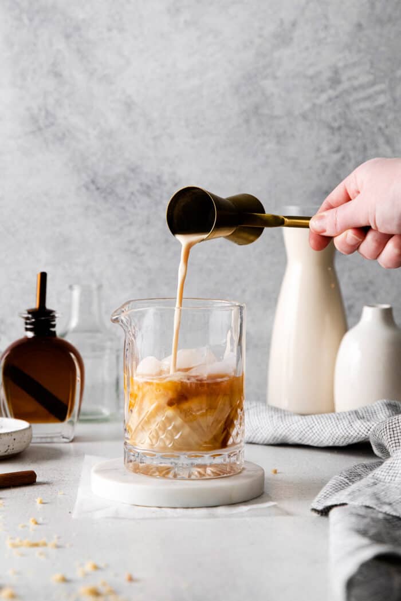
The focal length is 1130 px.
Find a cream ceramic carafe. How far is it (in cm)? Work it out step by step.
Position in the image: (306, 329)
Edge pixels: (301, 412), (308, 230)
Apparent span = √((308 − 301)² + (412 − 230)²) = 182 px
Real span ≈ 17.7 cm
Distance from the camera = focal length × real span ÷ apparent span = 1130 × 17.7 ÷ 182 = 109.9 cm
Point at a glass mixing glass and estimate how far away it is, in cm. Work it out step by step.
Position in the image: (187, 394)
Edge pixels: (174, 299), (187, 477)
Apparent span = √((187 − 174)² + (477 − 299)²) = 178 px
Real span ≈ 13.4 cm
Distance from the camera = focal length × real span ÷ apparent span = 1130 × 13.4 ÷ 178 = 85.1 cm
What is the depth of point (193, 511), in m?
0.808
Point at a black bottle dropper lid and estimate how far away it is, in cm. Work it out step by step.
Position in the image: (40, 312)
Edge pixels: (40, 271), (40, 335)
Apparent span = 335 − 271 = 64 px
Real span ≈ 5.9 cm
Distance from the camera = focal length × real span ÷ apparent span = 1130 × 5.9 ÷ 64 = 104.2 cm
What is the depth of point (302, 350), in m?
1.092
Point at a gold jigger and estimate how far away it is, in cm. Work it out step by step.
Position in the image: (223, 216)
Edge pixels: (168, 209), (308, 225)
Apparent span = √((308 − 168)² + (225 − 209)²) = 141 px
Real span ≈ 11.1 cm
Distance from the camera = focal length × real span ÷ apparent span = 1130 × 11.1 ÷ 141 = 89.0 cm
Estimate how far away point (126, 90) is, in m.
1.205
